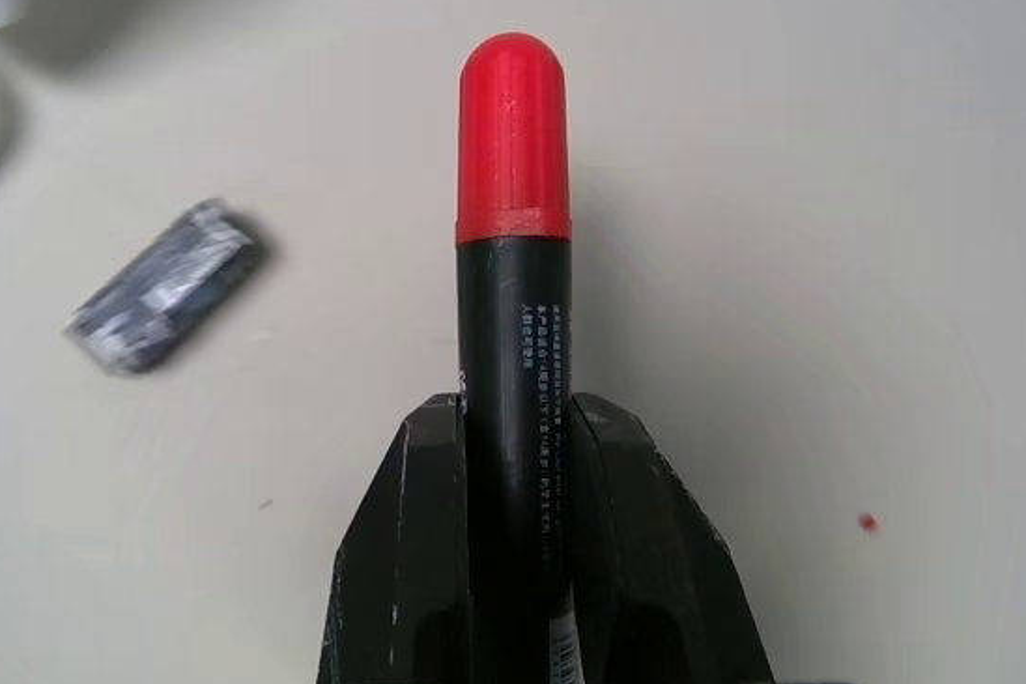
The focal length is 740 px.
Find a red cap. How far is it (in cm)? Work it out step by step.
Pixel: (514, 195)
Edge pixels: (513, 34), (513, 234)
Size in the image = 234 − 34 = 200 px
Physical size ≈ 3.0 cm
Depth = focal length × physical size ÷ size in the image = 740 × 3.0 ÷ 200 = 11.1 cm
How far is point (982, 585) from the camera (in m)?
0.181
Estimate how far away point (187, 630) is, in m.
0.167
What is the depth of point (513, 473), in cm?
10.7
